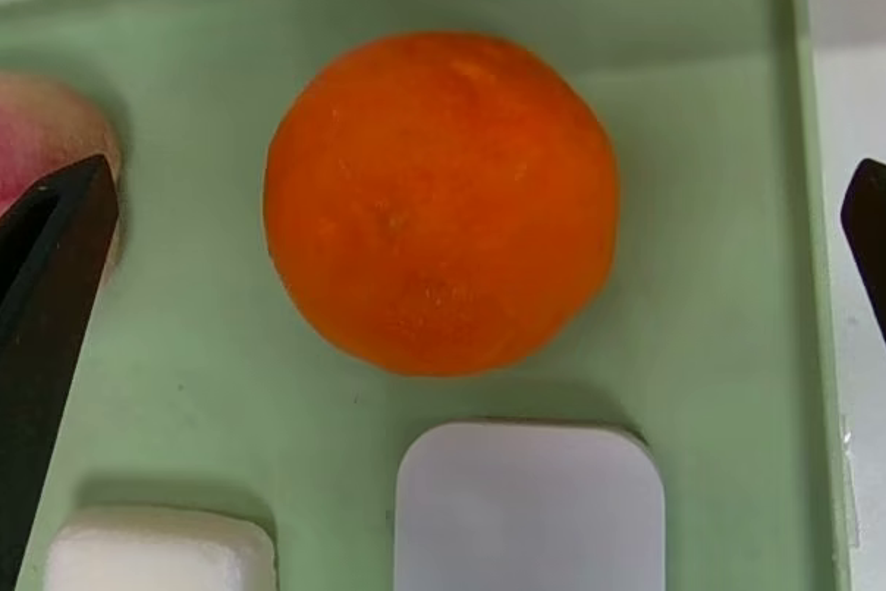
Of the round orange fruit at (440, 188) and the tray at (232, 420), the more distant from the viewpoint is the tray.
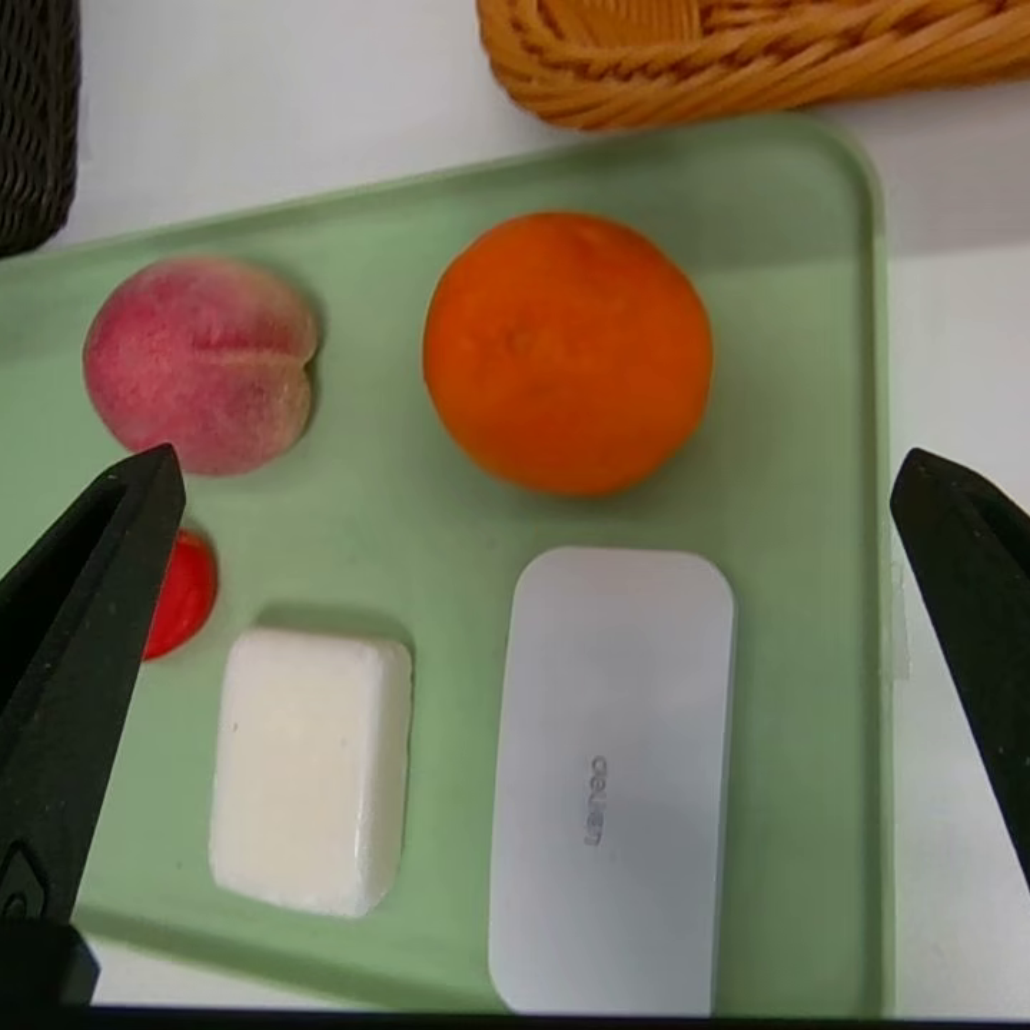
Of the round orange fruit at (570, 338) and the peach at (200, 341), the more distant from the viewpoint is the peach.
